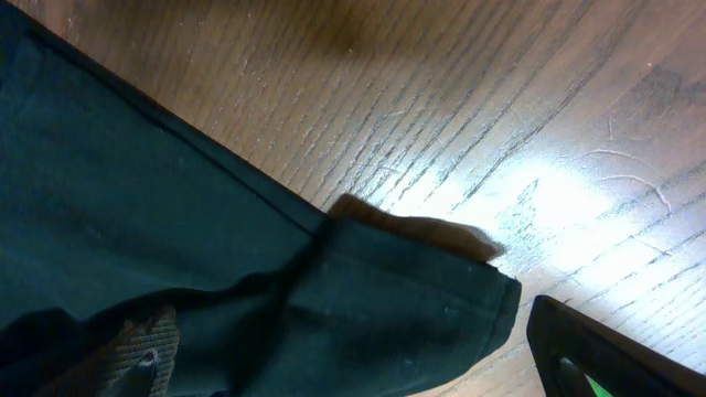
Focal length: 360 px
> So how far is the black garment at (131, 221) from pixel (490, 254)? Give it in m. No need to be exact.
About 0.17 metres, straight-line.
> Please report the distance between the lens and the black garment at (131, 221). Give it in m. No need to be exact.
0.17 metres or so.
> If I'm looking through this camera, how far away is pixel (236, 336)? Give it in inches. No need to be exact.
Its depth is about 7 inches.
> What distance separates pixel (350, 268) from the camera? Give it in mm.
Somewhere near 159 millimetres.
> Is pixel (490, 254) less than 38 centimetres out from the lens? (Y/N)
Y
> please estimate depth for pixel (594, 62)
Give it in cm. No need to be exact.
The camera is 13 centimetres from pixel (594, 62).
